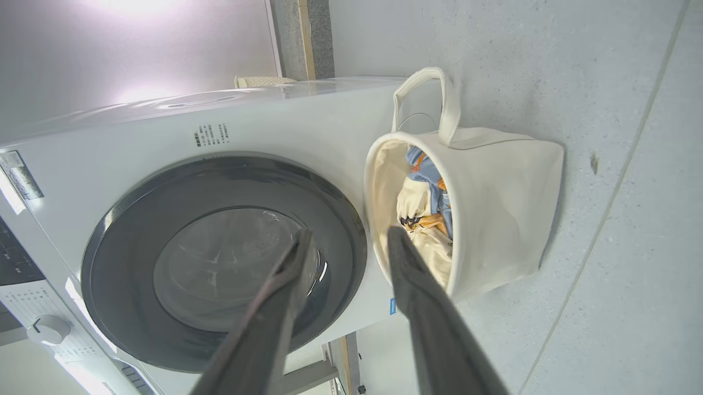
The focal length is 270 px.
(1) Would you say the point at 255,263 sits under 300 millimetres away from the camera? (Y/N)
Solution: N
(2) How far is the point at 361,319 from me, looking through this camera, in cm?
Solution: It's about 71.3 centimetres away.
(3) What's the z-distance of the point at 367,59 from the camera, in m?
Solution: Around 0.835 metres.
